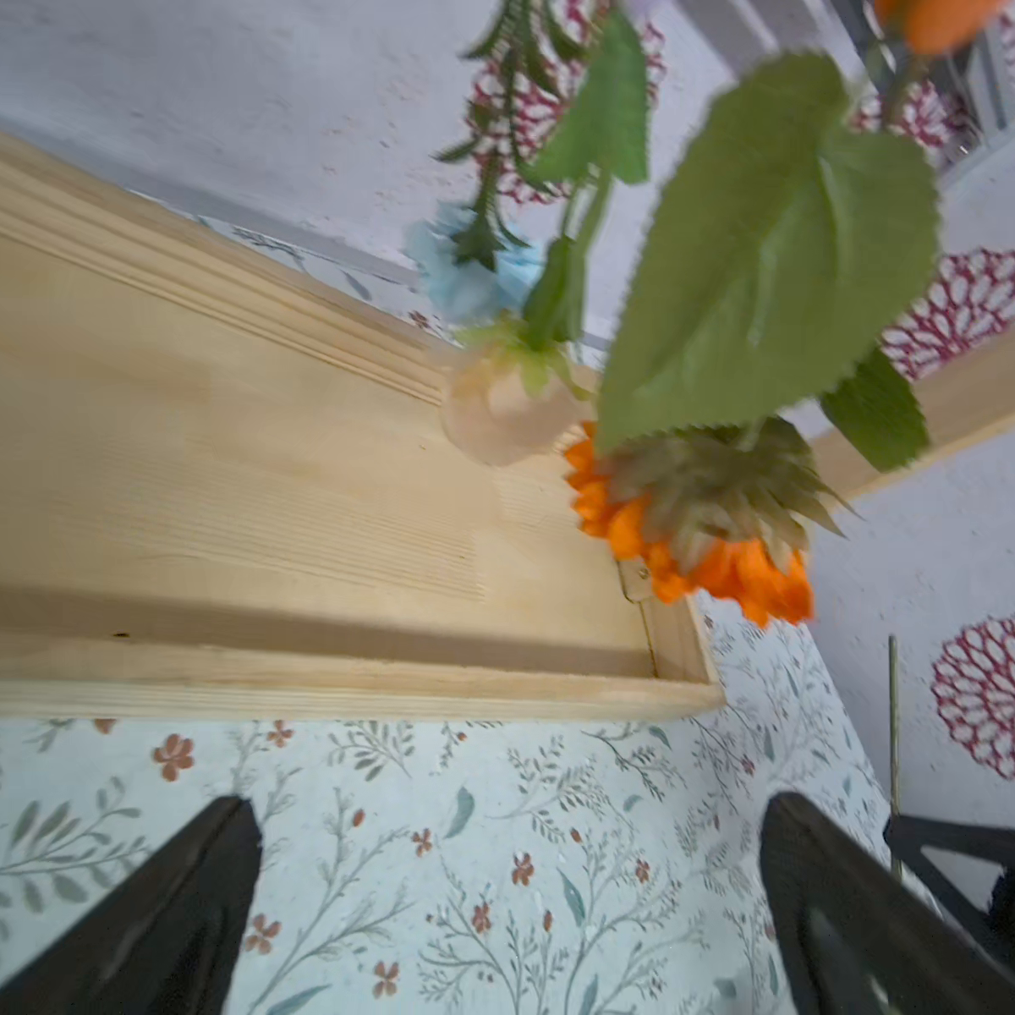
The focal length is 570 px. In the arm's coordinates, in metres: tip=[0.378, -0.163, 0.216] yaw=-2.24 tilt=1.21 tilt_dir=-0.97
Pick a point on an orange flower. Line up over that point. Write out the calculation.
Orange flower: pixel (735, 573)
Going straight down, the gripper lands at: (200, 898)
Gap right in the image ≈ 0.075 m
Gap up in the image ≈ 0.068 m
Image right, in the arm's axes = (cos(yaw), sin(yaw)) = (cos(-2.24), sin(-2.24)) = (-0.620, -0.784)
Image up, in the arm's axes = (-sin(yaw), cos(yaw)) = (0.784, -0.620)
Move = gap right · image right + gap up · image up = 0.075 · (-0.620, -0.784) + 0.068 · (0.784, -0.620) = (0.007, -0.101) m
New position = tip + move = (0.378, -0.163) + (0.007, -0.101) = (0.385, -0.264) m
Length of the move = √(0.007² + (-0.101)²) = 0.101 m
Lined up before moving (within 0.02 m)? 0.101 ≥ 0.02, so no
